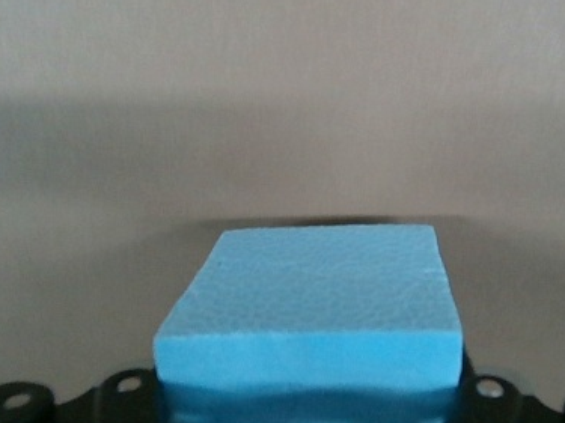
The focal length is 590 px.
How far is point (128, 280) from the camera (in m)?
0.178
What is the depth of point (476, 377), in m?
0.121
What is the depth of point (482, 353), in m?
0.184
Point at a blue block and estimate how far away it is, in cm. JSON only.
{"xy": [312, 346], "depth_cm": 11.9}
